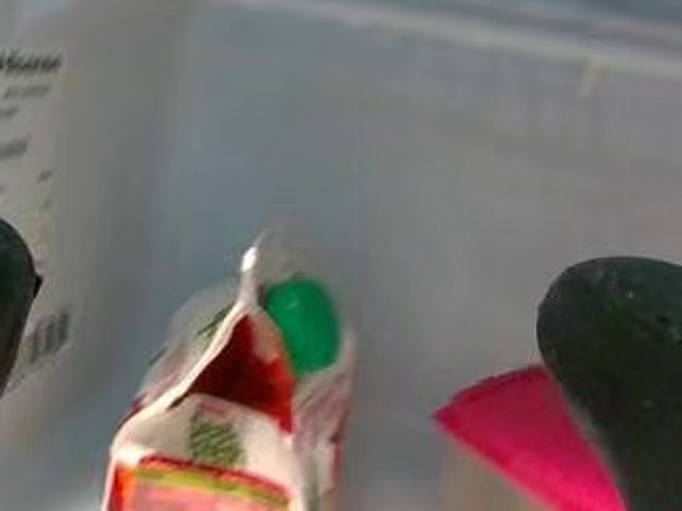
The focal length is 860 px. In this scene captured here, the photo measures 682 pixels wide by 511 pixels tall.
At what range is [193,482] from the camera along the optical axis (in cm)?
25.9

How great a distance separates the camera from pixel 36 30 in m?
0.24

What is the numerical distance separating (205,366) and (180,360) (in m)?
0.02

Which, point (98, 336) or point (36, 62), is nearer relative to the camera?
point (36, 62)

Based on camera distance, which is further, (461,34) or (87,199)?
(87,199)

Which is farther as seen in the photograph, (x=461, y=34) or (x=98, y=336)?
(x=98, y=336)

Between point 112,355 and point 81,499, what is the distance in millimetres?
64

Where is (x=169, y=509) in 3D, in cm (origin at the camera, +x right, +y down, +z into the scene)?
(-5.2, 7.7, 25.9)

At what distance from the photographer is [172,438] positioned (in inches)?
10.17

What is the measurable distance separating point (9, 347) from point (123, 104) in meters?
0.23

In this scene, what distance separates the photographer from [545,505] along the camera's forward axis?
25.7 centimetres

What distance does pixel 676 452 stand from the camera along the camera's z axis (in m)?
0.08

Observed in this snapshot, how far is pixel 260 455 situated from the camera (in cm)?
25.8

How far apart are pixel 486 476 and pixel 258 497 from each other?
70 millimetres

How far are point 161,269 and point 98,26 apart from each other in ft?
0.41

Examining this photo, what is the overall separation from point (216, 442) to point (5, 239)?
6.93 inches

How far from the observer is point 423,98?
1.094ft

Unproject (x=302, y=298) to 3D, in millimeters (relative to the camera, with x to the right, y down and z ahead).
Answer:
(-12, 13, 266)

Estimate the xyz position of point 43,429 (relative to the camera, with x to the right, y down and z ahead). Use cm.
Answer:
(-10.8, 6.4, 30.2)

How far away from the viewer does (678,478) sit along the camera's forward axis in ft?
0.27

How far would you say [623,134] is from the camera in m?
0.32
